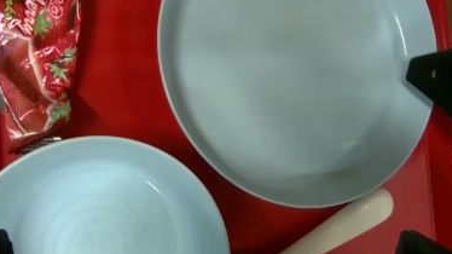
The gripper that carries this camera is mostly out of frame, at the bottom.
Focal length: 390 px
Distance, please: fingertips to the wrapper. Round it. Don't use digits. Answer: Sixteen centimetres.
